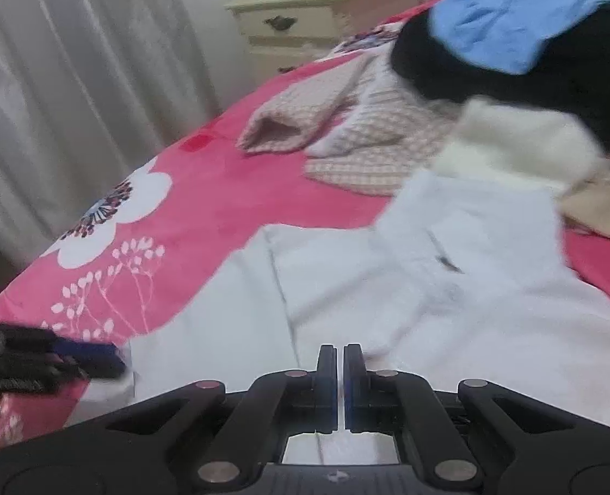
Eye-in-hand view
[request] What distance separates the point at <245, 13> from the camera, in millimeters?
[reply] 1216 millimeters
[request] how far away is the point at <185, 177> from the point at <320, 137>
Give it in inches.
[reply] 7 inches
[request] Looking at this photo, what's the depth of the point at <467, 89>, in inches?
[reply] 14 inches
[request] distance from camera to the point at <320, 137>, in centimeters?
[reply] 51 centimeters
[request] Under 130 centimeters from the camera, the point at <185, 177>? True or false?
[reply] True
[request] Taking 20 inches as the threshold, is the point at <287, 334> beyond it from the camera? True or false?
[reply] False
